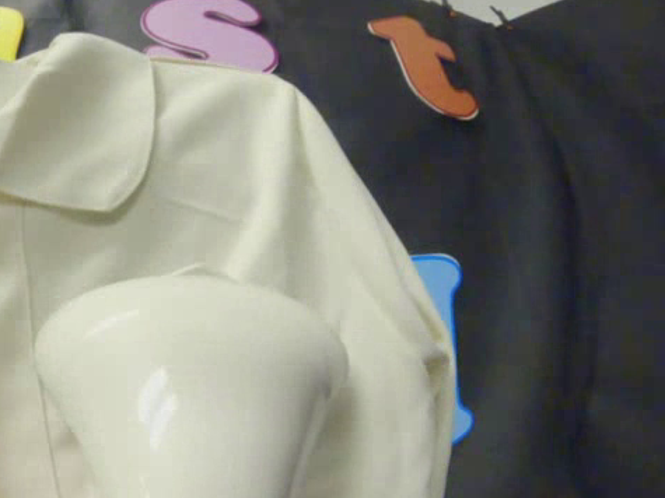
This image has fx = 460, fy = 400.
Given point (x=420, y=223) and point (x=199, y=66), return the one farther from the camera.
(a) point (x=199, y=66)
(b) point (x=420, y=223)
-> (b) point (x=420, y=223)
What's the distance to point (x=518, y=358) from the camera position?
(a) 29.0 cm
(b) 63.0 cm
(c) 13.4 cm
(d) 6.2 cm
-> (b) 63.0 cm
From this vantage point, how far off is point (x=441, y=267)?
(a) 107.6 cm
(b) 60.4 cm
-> (b) 60.4 cm
